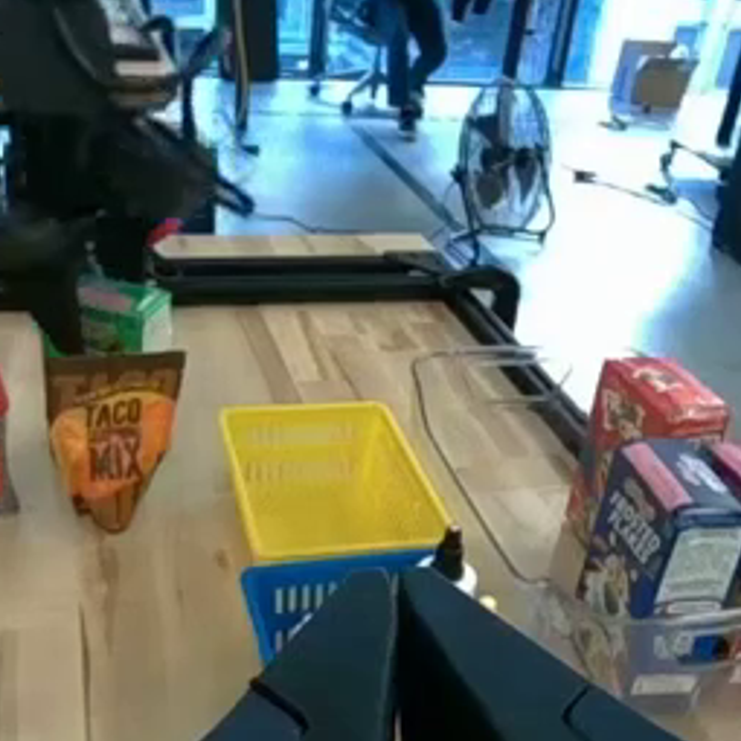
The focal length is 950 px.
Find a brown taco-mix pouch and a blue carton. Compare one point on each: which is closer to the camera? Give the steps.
Brown taco-mix pouch: at (111, 393), depth ≈ 54.6 cm
Blue carton: at (666, 544), depth ≈ 42.6 cm
Depths: 42.6 < 54.6
Answer: blue carton
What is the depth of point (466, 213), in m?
3.313
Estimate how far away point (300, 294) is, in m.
0.897
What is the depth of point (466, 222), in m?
3.323
